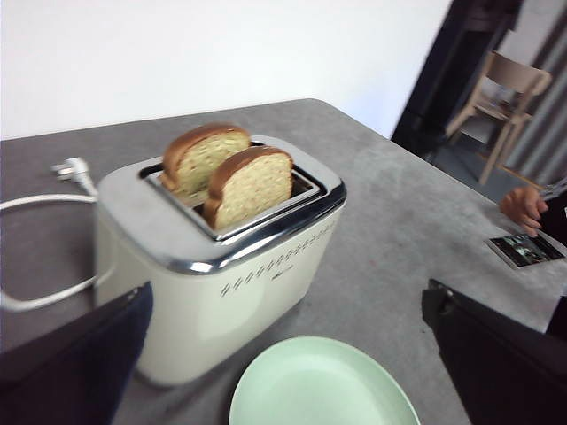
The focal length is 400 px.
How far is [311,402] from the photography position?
0.433m

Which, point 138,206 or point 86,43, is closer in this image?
point 138,206

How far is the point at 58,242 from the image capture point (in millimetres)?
531

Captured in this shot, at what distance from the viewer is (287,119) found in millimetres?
1051

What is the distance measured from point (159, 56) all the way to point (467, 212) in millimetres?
721

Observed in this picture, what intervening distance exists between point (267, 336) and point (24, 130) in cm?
55.7

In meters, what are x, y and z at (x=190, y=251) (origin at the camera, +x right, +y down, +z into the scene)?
(-0.079, 0.031, 0.320)

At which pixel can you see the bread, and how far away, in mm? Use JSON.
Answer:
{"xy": [252, 187], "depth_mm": 381}

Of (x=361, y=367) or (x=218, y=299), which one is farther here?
(x=361, y=367)

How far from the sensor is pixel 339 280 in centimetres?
60.5

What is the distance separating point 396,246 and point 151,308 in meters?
0.632

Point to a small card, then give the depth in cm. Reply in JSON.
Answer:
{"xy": [527, 249], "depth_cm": 81.3}

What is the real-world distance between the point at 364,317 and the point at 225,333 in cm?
23.2

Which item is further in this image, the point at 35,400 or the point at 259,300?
the point at 259,300

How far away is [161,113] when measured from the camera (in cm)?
88.3

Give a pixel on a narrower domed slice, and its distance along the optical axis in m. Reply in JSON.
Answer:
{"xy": [203, 155], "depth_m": 0.392}

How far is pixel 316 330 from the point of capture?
0.518 m

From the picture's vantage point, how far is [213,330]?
37.4cm

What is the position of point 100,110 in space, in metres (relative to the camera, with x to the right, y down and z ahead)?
(-0.362, -0.197, 0.775)

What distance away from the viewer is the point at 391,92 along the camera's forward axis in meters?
1.605

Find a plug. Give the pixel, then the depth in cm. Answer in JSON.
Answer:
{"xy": [72, 167], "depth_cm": 62.5}
